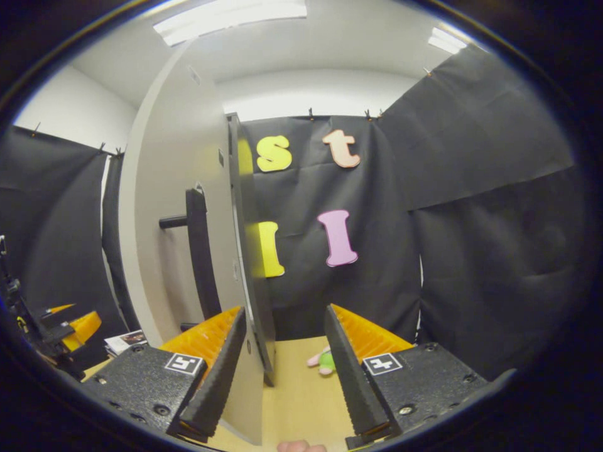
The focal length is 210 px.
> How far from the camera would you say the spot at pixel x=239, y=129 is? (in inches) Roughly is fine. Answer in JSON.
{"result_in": 21}
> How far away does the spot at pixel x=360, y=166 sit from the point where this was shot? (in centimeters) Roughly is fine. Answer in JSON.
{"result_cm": 105}
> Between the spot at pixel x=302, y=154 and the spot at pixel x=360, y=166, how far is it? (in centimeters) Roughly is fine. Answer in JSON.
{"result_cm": 34}
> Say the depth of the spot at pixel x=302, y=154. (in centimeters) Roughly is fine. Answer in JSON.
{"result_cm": 108}
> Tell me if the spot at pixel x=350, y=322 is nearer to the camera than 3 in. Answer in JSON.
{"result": false}
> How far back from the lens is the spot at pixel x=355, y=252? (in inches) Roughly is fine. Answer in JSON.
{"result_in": 39}
